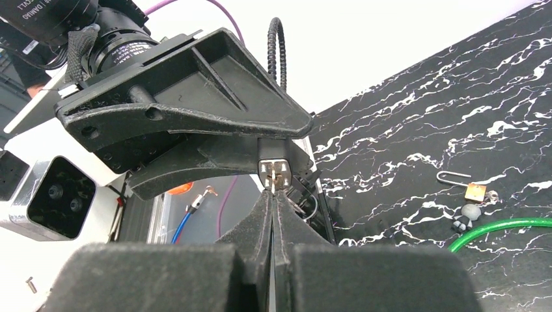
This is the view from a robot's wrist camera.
- Compare the depth of point (207, 220) and point (116, 97). Which is farther?
- point (207, 220)
- Check which of point (7, 165) and point (195, 240) is farther from the camera.
- point (195, 240)
- Point (97, 112) is how far from the camera?
- ~5.2 in
- Length of the straight line joining point (195, 240) and point (7, 165)?
- ~26.4 in
- Distance from point (400, 177) to point (97, 112)?
- ~21.6 in
- Estimate the distance from the camera to point (161, 182).
- ~7.4 in
